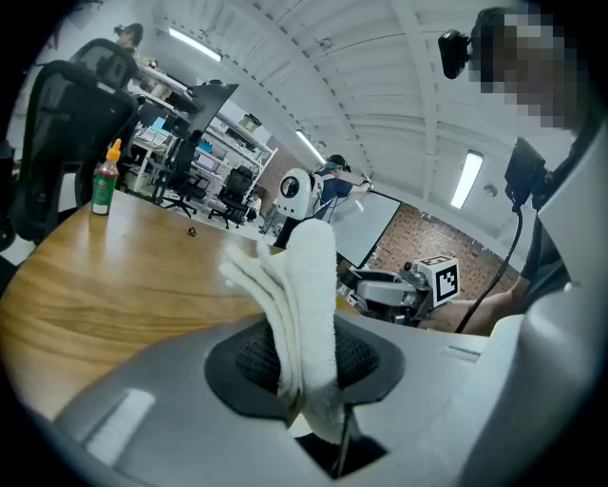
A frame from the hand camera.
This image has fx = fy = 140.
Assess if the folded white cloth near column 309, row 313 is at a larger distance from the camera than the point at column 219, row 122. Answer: No.
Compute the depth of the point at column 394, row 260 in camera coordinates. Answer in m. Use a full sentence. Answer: Seen from the camera, the point at column 394, row 260 lies at a depth of 2.67m.
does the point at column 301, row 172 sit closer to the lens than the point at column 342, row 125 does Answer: Yes.
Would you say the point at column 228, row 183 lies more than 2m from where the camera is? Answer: Yes.
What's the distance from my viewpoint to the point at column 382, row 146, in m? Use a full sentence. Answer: The camera's distance to the point at column 382, row 146 comes out to 2.31m.
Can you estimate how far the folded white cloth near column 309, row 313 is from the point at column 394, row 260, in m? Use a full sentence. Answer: The distance separating the point at column 394, row 260 and the folded white cloth near column 309, row 313 is roughly 3.20m.
